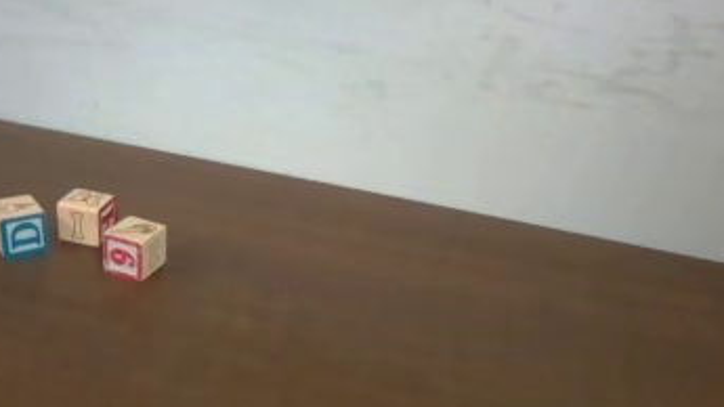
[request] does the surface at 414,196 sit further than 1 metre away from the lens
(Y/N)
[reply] N
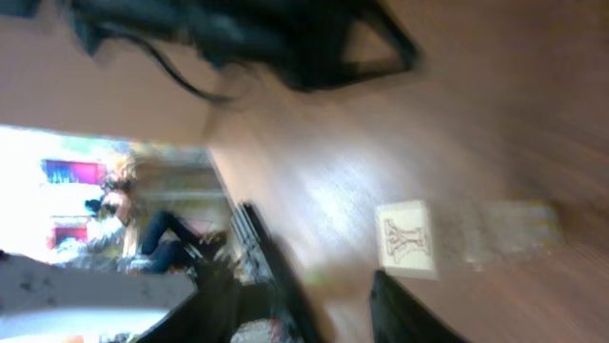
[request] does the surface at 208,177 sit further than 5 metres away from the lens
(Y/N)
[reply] N
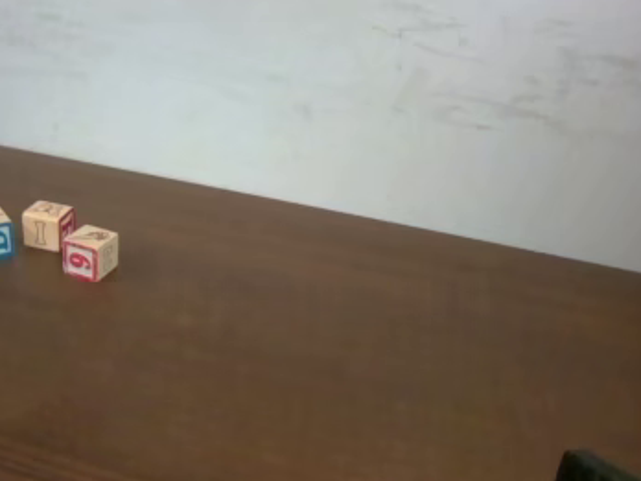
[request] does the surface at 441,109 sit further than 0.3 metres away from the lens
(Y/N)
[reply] Y
